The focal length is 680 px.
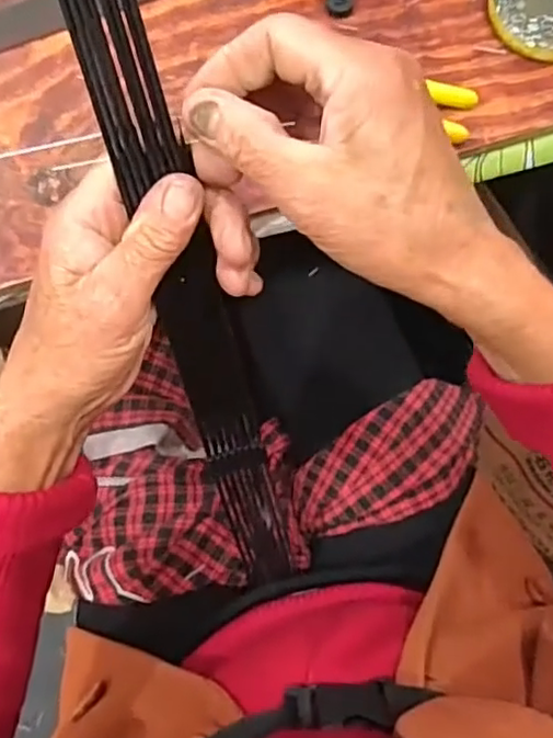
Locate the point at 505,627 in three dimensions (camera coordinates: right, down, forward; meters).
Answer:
(0.142, 0.159, 0.436)

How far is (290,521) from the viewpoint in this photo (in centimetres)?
58.3

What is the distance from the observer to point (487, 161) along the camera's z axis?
0.45 meters

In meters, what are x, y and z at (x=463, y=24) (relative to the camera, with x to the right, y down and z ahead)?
(0.129, -0.237, 0.443)

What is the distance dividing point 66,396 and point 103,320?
4.1cm

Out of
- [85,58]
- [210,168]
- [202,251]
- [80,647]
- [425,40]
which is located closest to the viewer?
[85,58]

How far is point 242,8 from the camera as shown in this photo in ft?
1.48

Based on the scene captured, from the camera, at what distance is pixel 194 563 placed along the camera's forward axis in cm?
52.8

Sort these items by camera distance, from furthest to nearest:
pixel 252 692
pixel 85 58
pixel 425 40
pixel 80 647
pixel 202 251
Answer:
1. pixel 202 251
2. pixel 80 647
3. pixel 425 40
4. pixel 252 692
5. pixel 85 58

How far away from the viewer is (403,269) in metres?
0.24

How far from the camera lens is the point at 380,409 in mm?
535

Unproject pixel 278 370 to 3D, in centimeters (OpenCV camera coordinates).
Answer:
(0.2, 0.0, 62.1)

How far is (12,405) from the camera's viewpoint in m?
0.28

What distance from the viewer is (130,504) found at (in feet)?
1.82

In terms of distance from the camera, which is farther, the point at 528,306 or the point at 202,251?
the point at 202,251

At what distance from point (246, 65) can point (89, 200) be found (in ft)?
0.27

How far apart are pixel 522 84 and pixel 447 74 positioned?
5.1cm

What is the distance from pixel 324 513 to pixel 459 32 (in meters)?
0.37

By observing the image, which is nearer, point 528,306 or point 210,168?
point 528,306

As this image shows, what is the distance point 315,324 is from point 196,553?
210 millimetres

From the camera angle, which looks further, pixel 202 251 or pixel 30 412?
pixel 202 251

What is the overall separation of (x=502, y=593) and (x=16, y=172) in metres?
0.43

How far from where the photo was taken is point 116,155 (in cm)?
26.1
